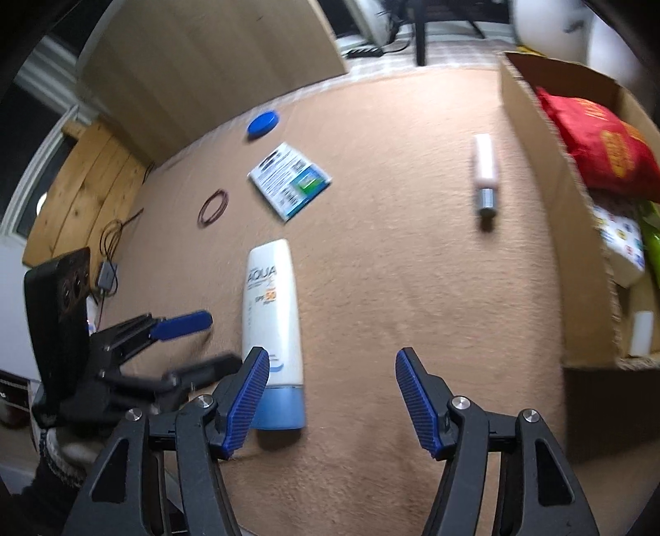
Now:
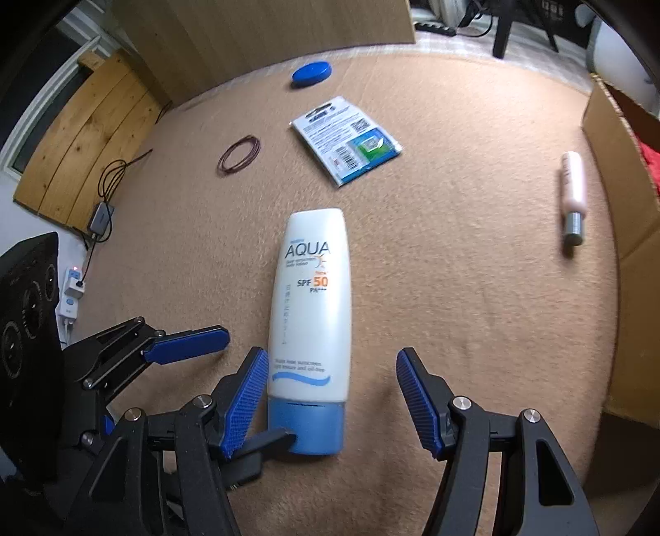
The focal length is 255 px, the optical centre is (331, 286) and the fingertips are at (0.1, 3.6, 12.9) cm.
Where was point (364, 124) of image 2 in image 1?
[301, 165]
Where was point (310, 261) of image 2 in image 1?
[263, 282]
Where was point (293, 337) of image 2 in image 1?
[255, 339]
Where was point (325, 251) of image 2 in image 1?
[273, 273]
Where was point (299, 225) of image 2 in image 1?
[255, 257]
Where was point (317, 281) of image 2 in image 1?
[268, 295]
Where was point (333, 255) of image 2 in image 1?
[279, 274]
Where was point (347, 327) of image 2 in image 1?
[296, 327]
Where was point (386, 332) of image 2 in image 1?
[328, 327]
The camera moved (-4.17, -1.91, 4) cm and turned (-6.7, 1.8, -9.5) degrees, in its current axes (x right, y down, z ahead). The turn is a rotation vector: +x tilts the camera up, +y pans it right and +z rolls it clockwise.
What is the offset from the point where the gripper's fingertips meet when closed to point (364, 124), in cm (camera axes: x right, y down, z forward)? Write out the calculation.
In image 1: (301, 165)
Lens distortion: too large to triangulate
Depth ≈ 17.9 cm
Right of the camera ≈ 2.7 cm
Down from the camera ≈ -13.4 cm
Offset = (right, down, depth) - fingertips = (2.7, -13.4, 17.9) - (0.1, 3.6, 12.9) = (2.6, -17.0, 5.0) cm
If I closed now, would that point be between the fingertips? no
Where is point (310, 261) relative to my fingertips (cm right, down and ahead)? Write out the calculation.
In image 1: (263, 282)
Lens distortion: small
With the camera's turn undone = (263, 282) rotated by (6.7, -1.8, 9.5) degrees = (258, 240)
Parallax in x = 258 - 310 = -52 px
Pixels from centre = 258 - 331 = -73 px
Depth = (focal length * move right - pixels from centre * move ahead) / parallax = (255 * (-4.17) - (-73) * 4) / (-52) = (-1063.35 - (-292)) / (-52) = -771.35 / (-52) = 14.8 cm
Right of the camera = (x - centre x) * depth / focal length = (310 - 331) * 14.8 / 255 = -1.2 cm
Down from the camera = (y - centre y) * depth / focal length = (261 - 286) * 14.8 / 255 = -1.5 cm
Offset = (right, down, depth) - fingertips = (-1.2, -1.5, 14.8) - (0.1, 3.6, 12.9) = (-1.3, -5.1, 1.9) cm
If I closed now, would that point be between the fingertips? no
